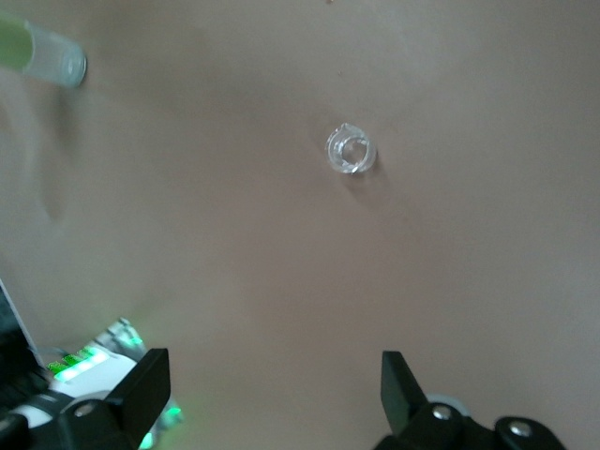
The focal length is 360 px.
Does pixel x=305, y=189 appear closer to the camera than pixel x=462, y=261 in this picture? no
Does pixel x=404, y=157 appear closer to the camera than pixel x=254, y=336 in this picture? yes
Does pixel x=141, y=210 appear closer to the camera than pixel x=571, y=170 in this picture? no
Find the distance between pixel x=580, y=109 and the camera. 35.5 cm
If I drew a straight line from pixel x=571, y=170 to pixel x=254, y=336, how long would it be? 43.1 cm
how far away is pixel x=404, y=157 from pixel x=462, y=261 13.5 cm
